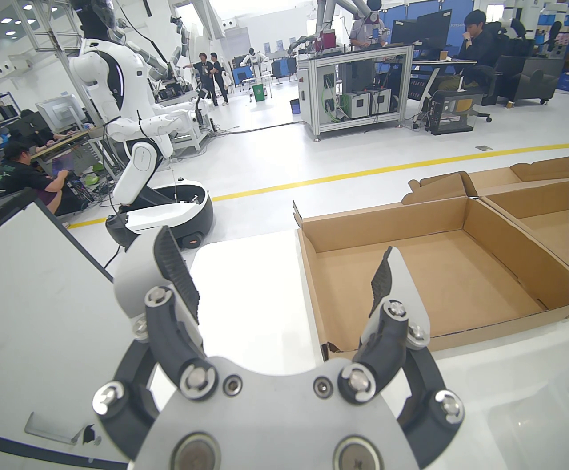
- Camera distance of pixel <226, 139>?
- roughly 354.8 centimetres
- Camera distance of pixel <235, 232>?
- roughly 168.4 centimetres
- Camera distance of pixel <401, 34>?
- roughly 245.7 centimetres
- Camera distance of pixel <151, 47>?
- roughly 318.7 centimetres
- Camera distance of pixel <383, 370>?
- roughly 6.4 centimetres
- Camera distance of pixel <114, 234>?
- roughly 140.1 centimetres
